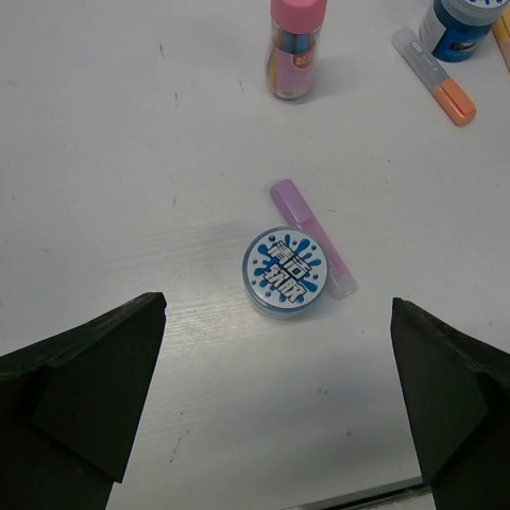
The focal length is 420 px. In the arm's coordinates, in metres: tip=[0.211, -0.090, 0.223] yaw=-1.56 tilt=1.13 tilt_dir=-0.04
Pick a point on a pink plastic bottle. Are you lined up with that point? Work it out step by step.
Pink plastic bottle: pixel (298, 18)
Spot straight below the gripper: (261, 338)
Offset right in the image ≈ 0.018 m
Offset up in the image ≈ 0.225 m
Image right, in the arm's axes = (cos(yaw), sin(yaw)) = (cos(-1.56), sin(-1.56)) = (0.011, -1.000)
Image up, in the arm's axes = (-sin(yaw), cos(yaw)) = (1.000, 0.011)
Move = offset right * image right + offset up * image up = 0.018 * (0.011, -1.000) + 0.225 * (1.000, 0.011) = (0.225, -0.016) m
New position = tip + move = (0.211, -0.090) + (0.225, -0.016) = (0.436, -0.106) m
Length of the move = sqrt(0.225^2 + (-0.016)^2) = 0.226 m
Lined up (within 0.02 m)? 0.226 >= 0.02, so no
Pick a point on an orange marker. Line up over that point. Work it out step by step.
Orange marker: pixel (456, 103)
Spot straight below the gripper: (261, 338)
Offset right in the image ≈ 0.183 m
Offset up in the image ≈ 0.225 m
Image right, in the arm's axes = (cos(yaw), sin(yaw)) = (cos(-1.56), sin(-1.56)) = (0.011, -1.000)
Image up, in the arm's axes = (-sin(yaw), cos(yaw)) = (1.000, 0.011)
Move = offset right * image right + offset up * image up = 0.183 * (0.011, -1.000) + 0.225 * (1.000, 0.011) = (0.227, -0.181) m
New position = tip + move = (0.211, -0.090) + (0.227, -0.181) = (0.438, -0.271) m
Length of the move = sqrt(0.227^2 + (-0.181)^2) = 0.290 m
Lined up before moving (within 0.02 m)? 0.290 >= 0.02, so no
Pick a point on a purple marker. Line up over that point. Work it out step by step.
Purple marker: pixel (286, 196)
Spot straight below the gripper: (261, 338)
Offset right in the image ≈ 0.018 m
Offset up in the image ≈ 0.124 m
Image right, in the arm's axes = (cos(yaw), sin(yaw)) = (cos(-1.56), sin(-1.56)) = (0.011, -1.000)
Image up, in the arm's axes = (-sin(yaw), cos(yaw)) = (1.000, 0.011)
Move = offset right * image right + offset up * image up = 0.018 * (0.011, -1.000) + 0.124 * (1.000, 0.011) = (0.124, -0.017) m
New position = tip + move = (0.211, -0.090) + (0.124, -0.017) = (0.335, -0.107) m
Length of the move = sqrt(0.124^2 + (-0.017)^2) = 0.125 m
Lined up before moving (within 0.02 m)? 0.125 >= 0.02, so no
